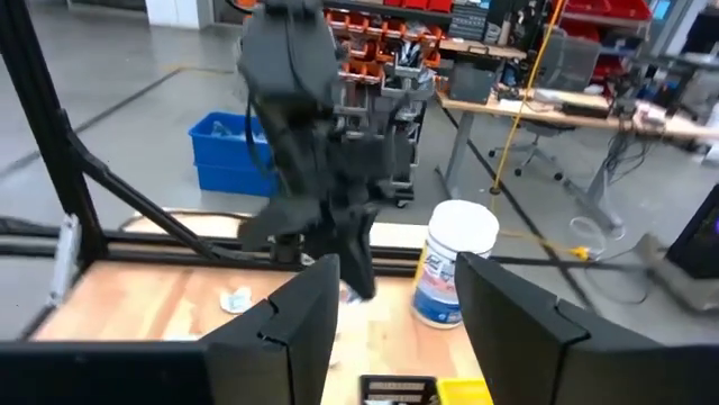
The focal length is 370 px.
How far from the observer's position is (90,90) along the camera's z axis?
360.4cm

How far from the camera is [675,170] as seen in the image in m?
4.049

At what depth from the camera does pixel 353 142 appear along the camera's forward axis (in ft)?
0.956

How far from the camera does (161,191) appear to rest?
2.295 m

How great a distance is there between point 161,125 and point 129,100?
724 mm

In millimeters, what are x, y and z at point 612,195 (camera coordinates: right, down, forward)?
(2346, -87, 3351)

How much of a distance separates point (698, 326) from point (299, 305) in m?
2.769

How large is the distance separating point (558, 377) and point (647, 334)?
246.0 centimetres

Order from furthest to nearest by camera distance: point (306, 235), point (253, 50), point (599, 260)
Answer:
point (599, 260) → point (306, 235) → point (253, 50)

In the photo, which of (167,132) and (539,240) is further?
(167,132)

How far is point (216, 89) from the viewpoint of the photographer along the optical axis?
407.7 centimetres

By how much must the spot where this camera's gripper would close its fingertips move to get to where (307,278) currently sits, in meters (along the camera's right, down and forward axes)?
(-0.023, -0.001, -0.025)

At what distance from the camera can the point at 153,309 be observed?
2.023 feet

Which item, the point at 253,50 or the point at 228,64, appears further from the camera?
the point at 228,64

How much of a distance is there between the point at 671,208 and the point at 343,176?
4.041 metres

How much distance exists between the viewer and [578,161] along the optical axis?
3.804 metres

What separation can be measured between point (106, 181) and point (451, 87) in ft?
6.679

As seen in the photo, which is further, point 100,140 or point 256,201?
point 100,140

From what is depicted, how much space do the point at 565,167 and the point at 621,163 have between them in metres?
0.949

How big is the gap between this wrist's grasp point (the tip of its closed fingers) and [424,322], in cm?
59.7

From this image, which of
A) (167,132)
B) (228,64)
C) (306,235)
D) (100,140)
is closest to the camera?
(306,235)

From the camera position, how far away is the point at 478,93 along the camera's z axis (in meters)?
2.264

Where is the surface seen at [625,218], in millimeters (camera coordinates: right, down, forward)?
(2184, 118, 2972)

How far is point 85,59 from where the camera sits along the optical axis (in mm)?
4393

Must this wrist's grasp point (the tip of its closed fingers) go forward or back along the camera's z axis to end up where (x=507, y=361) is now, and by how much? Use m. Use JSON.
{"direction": "back", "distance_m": 0.034}

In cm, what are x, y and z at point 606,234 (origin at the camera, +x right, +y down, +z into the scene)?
(186.9, 22.9, 274.4)

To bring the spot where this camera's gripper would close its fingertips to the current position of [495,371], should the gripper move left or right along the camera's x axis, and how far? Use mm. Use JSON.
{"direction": "right", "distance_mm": 20}
